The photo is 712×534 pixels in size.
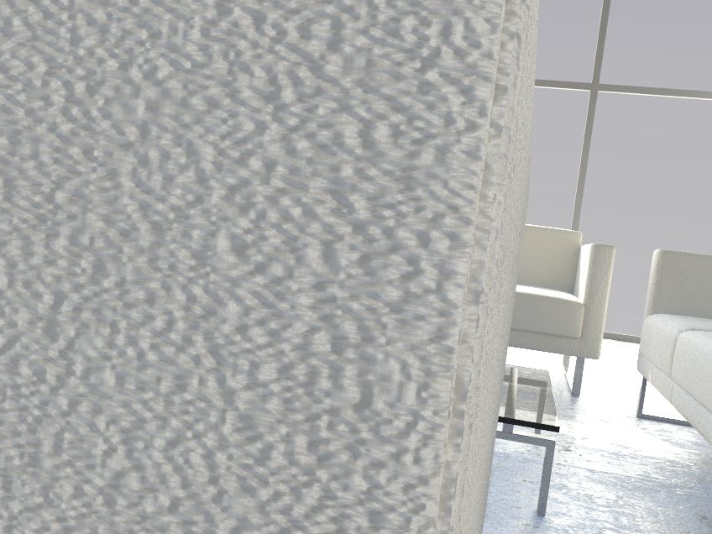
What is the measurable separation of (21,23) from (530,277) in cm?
340

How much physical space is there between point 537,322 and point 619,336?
8.67 ft

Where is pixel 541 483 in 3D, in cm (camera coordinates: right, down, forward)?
(37, 43, 148)

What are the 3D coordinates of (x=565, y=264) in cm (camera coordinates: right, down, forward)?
(96, -1, 342)

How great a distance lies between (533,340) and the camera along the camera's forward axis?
288 cm

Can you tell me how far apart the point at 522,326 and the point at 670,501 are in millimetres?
1239

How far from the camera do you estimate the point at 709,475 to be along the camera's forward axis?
1945 millimetres

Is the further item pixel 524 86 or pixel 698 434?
pixel 698 434

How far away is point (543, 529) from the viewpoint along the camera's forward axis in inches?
55.3

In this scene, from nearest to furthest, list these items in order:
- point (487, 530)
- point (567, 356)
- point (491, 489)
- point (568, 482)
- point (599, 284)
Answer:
1. point (487, 530)
2. point (491, 489)
3. point (568, 482)
4. point (599, 284)
5. point (567, 356)

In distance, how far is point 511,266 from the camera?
0.37m

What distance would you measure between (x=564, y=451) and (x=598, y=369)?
1773mm

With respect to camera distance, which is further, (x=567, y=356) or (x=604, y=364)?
(x=604, y=364)

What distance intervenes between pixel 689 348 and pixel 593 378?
1.59 metres

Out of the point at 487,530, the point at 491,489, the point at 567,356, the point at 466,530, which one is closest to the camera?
the point at 466,530

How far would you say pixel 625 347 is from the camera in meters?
4.90

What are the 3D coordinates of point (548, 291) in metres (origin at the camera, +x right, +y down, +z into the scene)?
(0.77, 0.10, 2.98)

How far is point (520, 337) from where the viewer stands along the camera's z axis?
2.89 m

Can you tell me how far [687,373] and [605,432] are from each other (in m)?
0.54

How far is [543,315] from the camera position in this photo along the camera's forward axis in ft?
9.38

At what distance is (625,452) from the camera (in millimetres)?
2071

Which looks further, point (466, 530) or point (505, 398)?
point (505, 398)

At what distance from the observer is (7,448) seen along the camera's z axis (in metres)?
0.18
